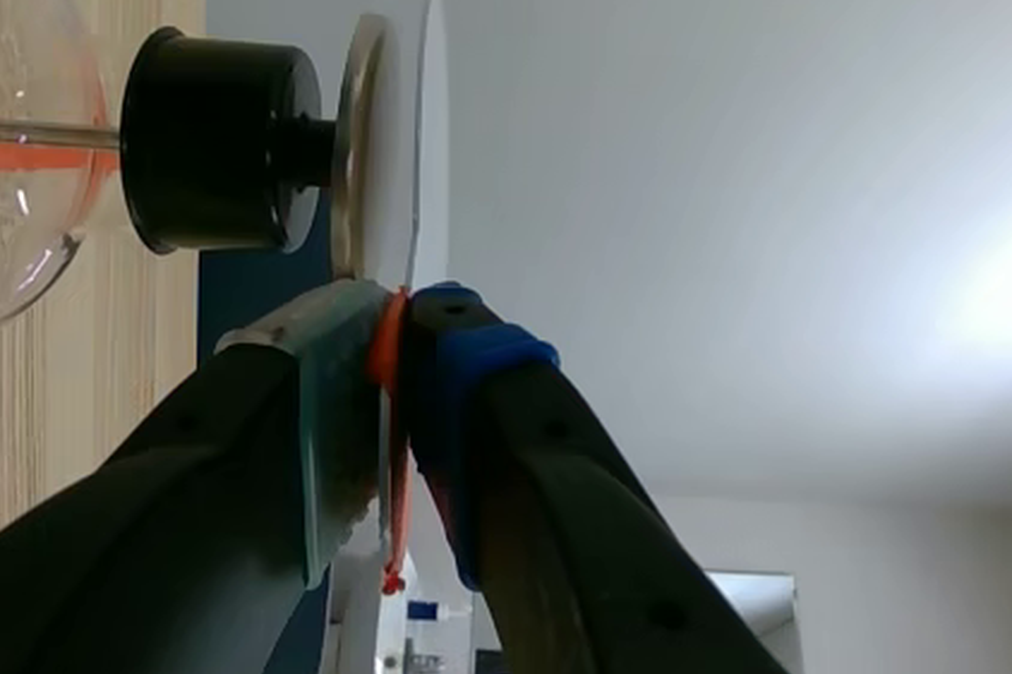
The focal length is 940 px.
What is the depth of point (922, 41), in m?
1.28
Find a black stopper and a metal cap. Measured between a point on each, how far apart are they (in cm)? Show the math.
Black stopper: at (214, 140), depth ≈ 14.9 cm
Metal cap: at (360, 154), depth ≈ 15.1 cm
Offset across the image ≈ 2.3 cm
Depth offset = 15.1 - 14.9 = 0.2 cm
Distance = √(offset across the image² + depth offset²) = √(2.3² + 0.2²) = 2.3 cm
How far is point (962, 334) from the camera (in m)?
1.93
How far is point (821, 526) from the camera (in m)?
2.79
